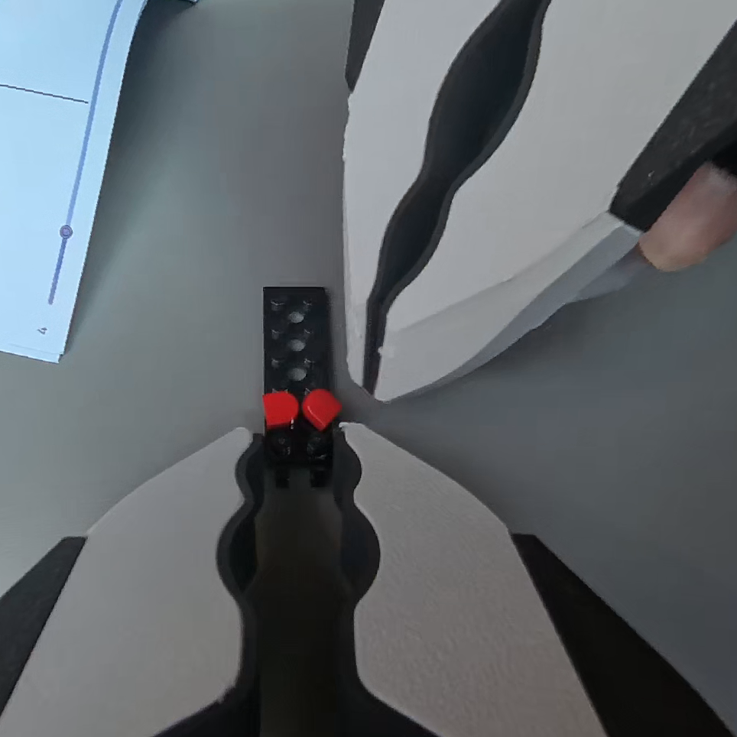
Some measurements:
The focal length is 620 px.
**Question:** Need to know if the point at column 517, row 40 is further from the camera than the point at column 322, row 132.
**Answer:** no

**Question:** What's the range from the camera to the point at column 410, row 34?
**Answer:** roughly 4.8 in

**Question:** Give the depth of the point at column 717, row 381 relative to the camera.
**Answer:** roughly 6.6 in

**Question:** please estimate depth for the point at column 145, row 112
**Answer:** roughly 7.4 in

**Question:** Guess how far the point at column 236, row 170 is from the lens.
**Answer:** roughly 7.2 in

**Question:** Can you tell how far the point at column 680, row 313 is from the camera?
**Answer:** roughly 6.9 in

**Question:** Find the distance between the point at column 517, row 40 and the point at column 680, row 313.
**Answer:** roughly 3.6 in

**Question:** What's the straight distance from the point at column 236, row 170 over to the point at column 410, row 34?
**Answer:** roughly 3.0 in

